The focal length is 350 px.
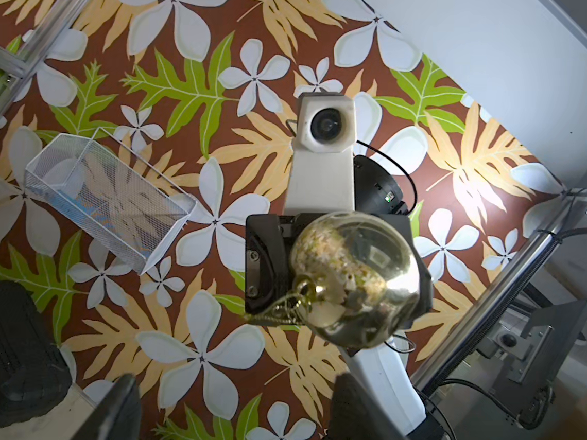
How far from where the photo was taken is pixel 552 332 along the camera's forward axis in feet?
2.321

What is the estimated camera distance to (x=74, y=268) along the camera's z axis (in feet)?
2.256

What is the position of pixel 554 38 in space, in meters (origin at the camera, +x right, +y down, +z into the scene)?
(0.529, -0.356, 0.794)

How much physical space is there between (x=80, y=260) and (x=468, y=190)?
2.715ft

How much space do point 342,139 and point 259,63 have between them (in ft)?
1.765

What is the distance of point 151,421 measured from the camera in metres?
0.740

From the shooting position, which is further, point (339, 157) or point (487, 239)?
point (487, 239)

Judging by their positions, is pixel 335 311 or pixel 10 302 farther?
pixel 10 302

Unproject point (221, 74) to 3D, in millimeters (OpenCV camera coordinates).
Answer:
(-152, -284, 687)

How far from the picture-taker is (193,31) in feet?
2.208

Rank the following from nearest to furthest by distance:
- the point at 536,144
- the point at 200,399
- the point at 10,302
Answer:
the point at 10,302
the point at 200,399
the point at 536,144

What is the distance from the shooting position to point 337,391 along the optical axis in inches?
3.82

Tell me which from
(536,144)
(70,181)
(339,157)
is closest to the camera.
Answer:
(339,157)

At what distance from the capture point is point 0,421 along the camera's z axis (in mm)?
468

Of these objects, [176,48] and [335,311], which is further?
[176,48]

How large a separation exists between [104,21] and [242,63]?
30.5 cm

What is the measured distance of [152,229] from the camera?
0.699 metres

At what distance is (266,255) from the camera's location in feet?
0.635

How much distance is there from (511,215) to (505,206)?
0.020m

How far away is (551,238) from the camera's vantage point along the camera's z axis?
77.4cm

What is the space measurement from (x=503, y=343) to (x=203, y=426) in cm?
63.3

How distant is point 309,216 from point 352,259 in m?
0.096

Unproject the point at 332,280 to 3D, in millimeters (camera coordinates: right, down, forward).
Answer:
(14, 22, 147)
